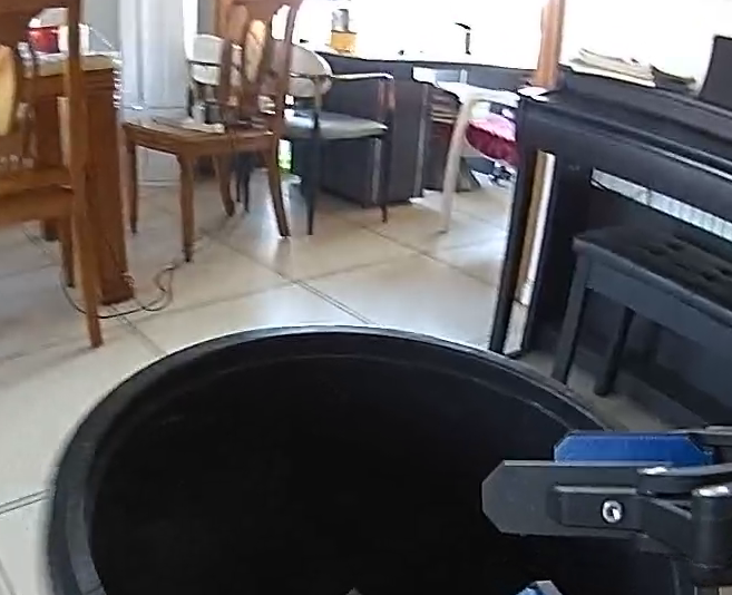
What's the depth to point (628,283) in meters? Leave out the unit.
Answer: 1.43
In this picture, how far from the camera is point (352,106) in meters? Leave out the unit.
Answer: 3.12
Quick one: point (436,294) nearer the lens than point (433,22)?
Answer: Yes
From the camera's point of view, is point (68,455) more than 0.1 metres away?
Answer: Yes
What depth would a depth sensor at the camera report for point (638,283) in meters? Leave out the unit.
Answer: 1.40
